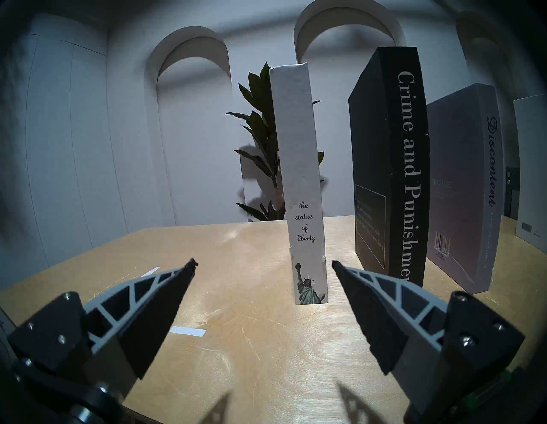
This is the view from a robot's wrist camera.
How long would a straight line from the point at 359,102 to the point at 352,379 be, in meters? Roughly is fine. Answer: 0.30
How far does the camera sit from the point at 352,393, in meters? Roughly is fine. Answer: 0.13
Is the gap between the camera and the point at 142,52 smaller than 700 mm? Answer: no
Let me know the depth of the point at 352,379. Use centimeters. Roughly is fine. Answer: 14
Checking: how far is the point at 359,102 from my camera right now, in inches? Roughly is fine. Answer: 10
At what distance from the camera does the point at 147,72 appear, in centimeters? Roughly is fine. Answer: 159
